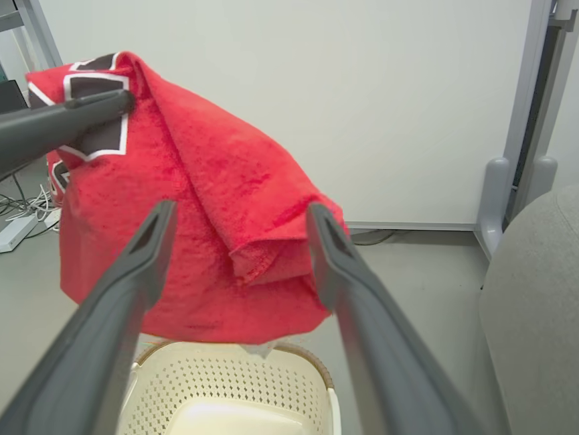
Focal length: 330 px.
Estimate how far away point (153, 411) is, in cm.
50.5
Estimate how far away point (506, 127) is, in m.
0.603
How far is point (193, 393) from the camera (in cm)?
55.2
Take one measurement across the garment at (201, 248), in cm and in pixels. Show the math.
True size: about 12.0 cm
Endpoints: (173, 84), (217, 341)
Size in pixels = sqrt((217 - 173)^2 + (341 - 84)^2) = 261 px
